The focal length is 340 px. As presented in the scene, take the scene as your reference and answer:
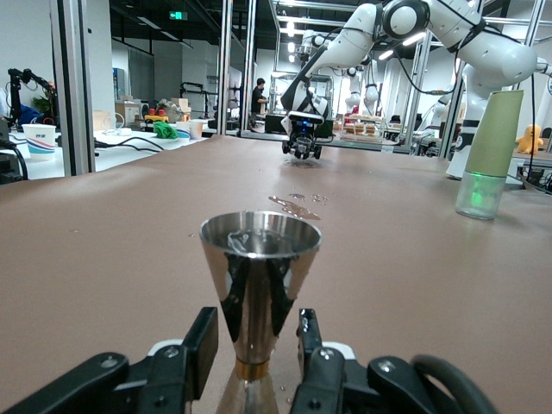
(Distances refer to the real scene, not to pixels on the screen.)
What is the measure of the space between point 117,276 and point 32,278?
72 millimetres

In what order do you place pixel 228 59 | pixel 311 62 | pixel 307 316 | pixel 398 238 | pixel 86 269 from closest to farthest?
pixel 307 316 → pixel 86 269 → pixel 398 238 → pixel 311 62 → pixel 228 59

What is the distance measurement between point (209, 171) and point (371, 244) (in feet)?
1.682

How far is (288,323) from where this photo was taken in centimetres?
27.2

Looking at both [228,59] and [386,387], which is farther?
[228,59]

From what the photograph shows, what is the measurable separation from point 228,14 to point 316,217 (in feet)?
4.709

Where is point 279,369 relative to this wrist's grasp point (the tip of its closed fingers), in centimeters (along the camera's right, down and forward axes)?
(1.1, 4.4, 5.7)

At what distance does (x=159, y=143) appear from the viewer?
138.5 cm

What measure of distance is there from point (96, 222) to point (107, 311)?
0.721 feet

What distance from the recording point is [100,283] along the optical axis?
303 mm

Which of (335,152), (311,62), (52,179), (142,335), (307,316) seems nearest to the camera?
(307,316)

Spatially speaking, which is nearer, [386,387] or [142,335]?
[386,387]

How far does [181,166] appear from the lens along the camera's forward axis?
86.6cm

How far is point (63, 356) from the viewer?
21.6 cm

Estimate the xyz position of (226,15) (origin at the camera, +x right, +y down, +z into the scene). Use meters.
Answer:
(-0.250, -0.936, 1.588)

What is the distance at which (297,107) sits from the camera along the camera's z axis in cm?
111.1

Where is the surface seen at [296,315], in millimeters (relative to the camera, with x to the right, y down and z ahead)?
(15, 89, 283)

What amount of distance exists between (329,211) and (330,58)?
24.58 inches

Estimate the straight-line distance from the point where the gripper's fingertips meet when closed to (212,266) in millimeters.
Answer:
58

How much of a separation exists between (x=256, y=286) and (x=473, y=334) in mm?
247

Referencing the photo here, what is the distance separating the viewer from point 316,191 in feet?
2.400

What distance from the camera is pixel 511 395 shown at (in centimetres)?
21.8

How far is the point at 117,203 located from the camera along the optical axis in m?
0.529

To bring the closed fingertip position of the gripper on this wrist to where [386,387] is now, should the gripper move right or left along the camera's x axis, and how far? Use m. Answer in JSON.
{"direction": "right", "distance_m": 0.043}

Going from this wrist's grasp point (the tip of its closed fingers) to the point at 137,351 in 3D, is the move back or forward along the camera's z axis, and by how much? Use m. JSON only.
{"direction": "forward", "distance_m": 0.061}

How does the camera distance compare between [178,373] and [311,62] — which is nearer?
[178,373]

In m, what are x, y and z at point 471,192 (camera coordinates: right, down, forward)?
(0.374, -0.035, 0.645)
